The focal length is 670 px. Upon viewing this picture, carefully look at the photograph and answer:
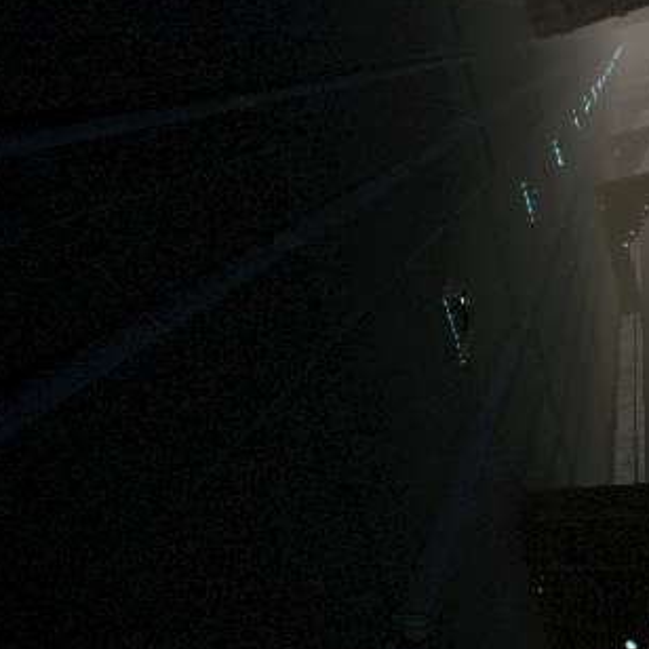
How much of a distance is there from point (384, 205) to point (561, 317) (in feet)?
26.6

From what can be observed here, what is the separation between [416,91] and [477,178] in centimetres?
203

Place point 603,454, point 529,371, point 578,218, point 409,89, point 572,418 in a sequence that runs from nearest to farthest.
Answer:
point 409,89 → point 529,371 → point 572,418 → point 603,454 → point 578,218

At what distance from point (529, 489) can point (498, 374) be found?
161cm

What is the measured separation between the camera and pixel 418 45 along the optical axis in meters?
7.25

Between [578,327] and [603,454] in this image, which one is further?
[603,454]

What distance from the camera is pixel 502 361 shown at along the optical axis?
926 centimetres

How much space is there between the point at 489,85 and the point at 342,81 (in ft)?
18.3

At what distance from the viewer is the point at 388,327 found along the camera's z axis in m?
5.95

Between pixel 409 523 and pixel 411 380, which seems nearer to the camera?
pixel 409 523

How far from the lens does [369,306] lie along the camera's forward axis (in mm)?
5374

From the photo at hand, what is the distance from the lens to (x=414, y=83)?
692cm

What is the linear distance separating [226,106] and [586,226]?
55.1ft

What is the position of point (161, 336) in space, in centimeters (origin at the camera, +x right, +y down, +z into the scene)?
(-73, 4, 320)

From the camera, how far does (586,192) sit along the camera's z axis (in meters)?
20.0

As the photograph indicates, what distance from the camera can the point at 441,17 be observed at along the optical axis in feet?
27.1

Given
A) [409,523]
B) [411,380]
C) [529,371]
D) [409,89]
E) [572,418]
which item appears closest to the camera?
[409,523]

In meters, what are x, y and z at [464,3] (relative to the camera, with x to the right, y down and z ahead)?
(2.11, -4.78, 9.53)

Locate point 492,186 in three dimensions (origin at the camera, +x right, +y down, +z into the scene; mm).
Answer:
(2642, -2154, 10137)

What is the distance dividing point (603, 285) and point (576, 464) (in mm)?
10136

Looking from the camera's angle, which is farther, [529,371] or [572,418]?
[572,418]

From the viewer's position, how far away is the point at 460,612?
5847 mm

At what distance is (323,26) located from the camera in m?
5.18
